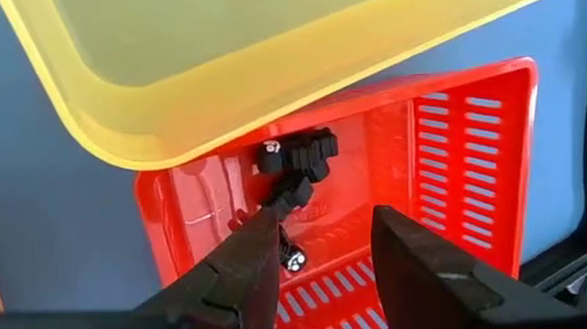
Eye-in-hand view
> Give me the fingertip distance to the red tray located at (444, 150). Measure in millimeters. Format: JSON
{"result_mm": 118}
